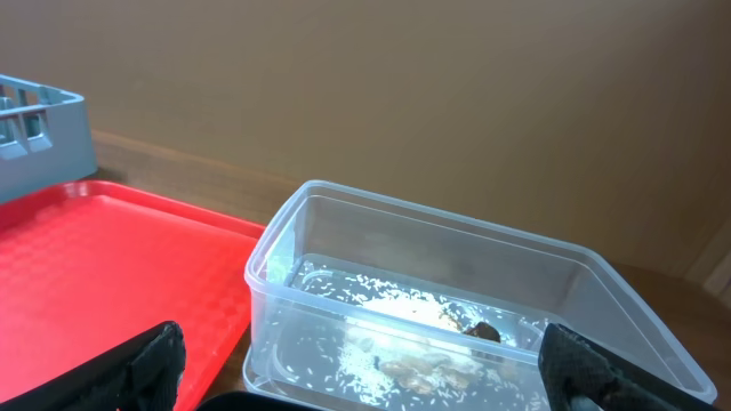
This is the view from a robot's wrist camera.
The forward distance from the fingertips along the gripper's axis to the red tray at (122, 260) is 24cm.
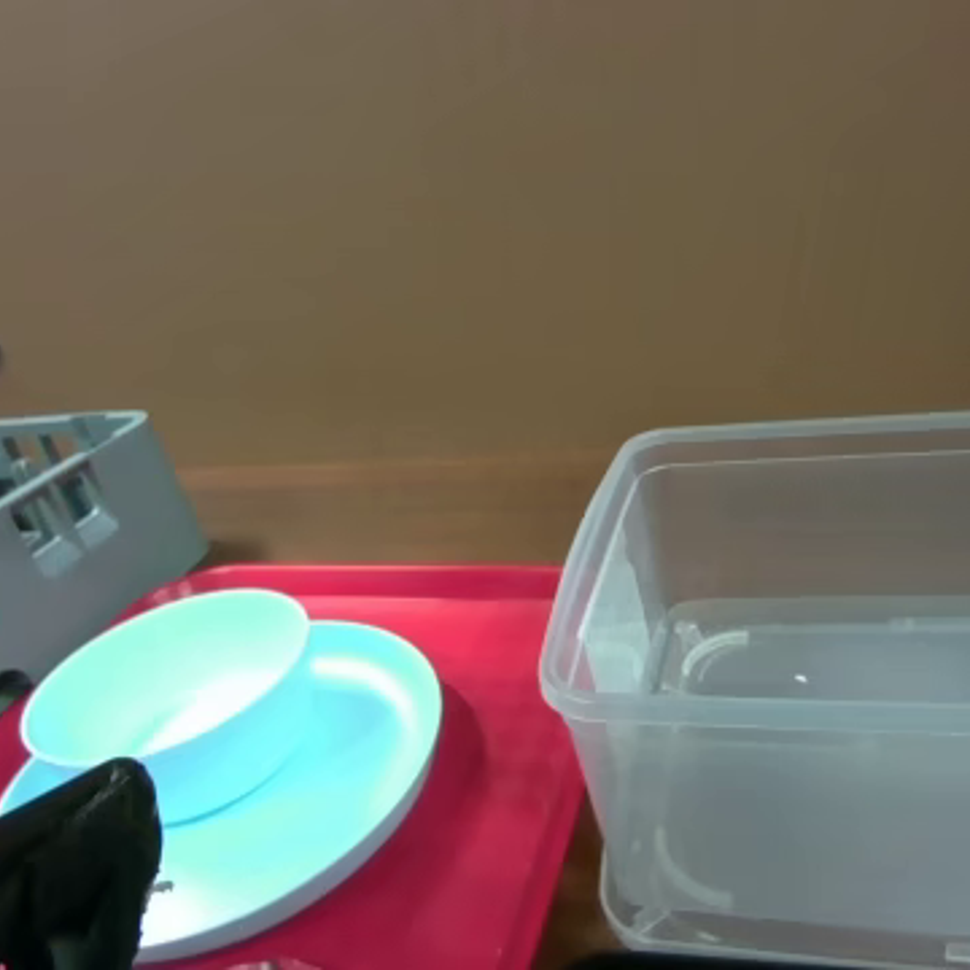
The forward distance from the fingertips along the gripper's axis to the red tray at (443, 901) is 14cm.
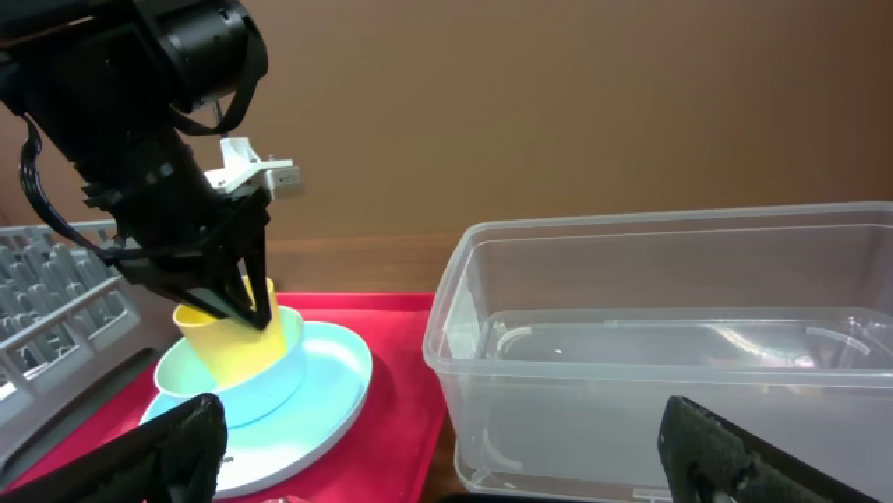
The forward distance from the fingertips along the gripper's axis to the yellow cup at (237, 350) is 21cm.
